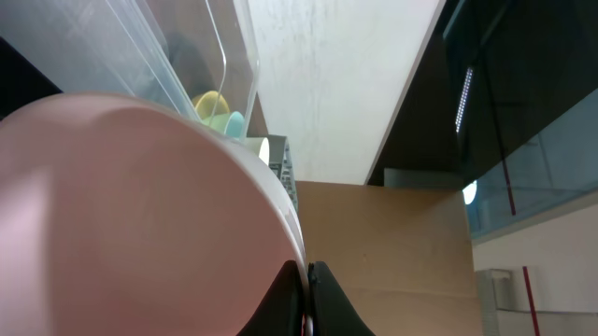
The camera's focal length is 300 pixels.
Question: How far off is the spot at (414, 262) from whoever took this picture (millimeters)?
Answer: 1208 mm

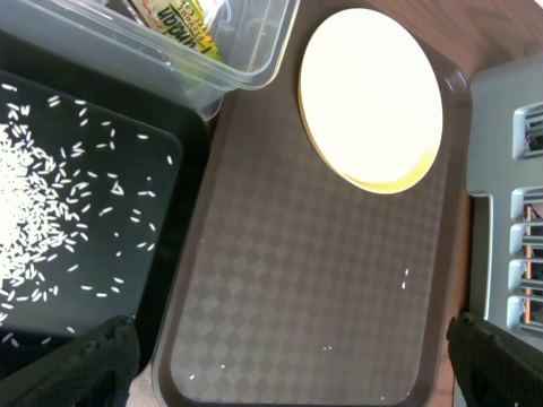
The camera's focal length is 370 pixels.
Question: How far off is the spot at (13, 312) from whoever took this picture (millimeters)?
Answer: 240 mm

